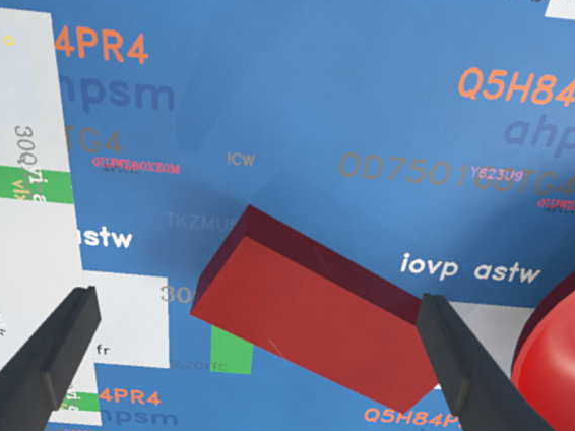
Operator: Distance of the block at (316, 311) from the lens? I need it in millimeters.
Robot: 182mm
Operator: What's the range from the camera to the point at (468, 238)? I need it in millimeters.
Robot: 195mm
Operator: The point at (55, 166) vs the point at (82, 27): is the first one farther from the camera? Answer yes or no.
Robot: yes
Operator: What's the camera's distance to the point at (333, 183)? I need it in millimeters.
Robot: 182mm
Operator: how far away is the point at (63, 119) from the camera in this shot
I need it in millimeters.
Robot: 168mm
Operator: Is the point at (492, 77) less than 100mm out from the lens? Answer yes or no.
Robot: no
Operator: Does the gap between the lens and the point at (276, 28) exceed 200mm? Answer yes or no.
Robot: no
